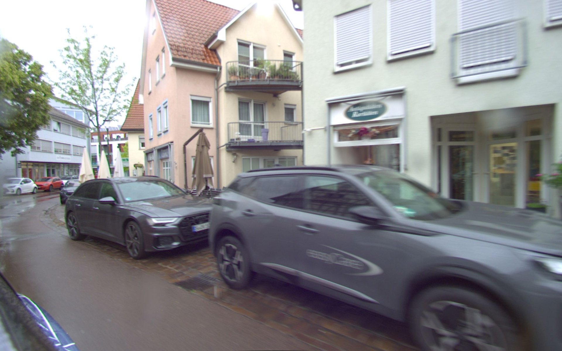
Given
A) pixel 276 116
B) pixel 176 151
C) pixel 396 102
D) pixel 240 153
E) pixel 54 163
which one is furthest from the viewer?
pixel 54 163

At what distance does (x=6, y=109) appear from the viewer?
22.3 meters

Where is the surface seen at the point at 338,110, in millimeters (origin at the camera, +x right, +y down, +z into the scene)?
(1587, -1588, 7449)

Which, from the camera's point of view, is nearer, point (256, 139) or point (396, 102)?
point (396, 102)

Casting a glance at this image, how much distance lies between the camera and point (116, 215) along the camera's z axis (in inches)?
223

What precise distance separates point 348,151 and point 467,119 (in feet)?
10.7

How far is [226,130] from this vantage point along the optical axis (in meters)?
13.8

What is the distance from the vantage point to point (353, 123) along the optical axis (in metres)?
7.29

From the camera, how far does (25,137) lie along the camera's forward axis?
2592 cm

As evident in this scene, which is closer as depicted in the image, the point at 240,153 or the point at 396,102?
the point at 396,102

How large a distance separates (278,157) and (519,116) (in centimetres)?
1033

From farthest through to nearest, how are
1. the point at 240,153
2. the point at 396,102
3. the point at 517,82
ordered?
the point at 240,153, the point at 396,102, the point at 517,82

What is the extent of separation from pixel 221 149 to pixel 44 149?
33.9 metres

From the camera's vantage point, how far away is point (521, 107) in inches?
223

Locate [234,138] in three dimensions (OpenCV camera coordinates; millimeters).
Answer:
(-1966, -1645, 13715)

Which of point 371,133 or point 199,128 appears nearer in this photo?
point 371,133

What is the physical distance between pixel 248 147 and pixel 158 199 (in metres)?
8.01

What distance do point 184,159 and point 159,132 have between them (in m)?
4.80

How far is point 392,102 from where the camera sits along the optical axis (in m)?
6.73

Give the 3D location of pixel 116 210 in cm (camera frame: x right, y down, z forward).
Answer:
(-312, 69, 569)

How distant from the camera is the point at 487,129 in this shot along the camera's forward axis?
7.69 meters

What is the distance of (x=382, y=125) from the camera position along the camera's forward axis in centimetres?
698

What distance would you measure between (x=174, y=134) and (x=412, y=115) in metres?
10.4
